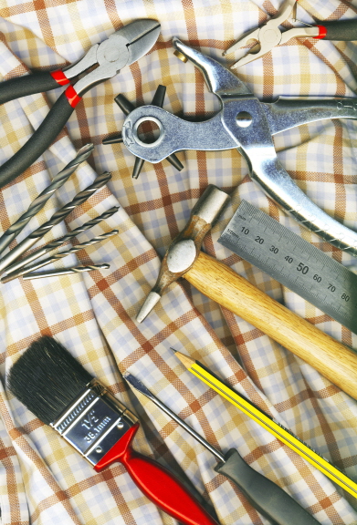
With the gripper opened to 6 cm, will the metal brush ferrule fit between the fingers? Yes.
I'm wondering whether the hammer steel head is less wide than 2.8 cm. Yes.
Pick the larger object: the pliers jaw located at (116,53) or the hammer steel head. The hammer steel head.
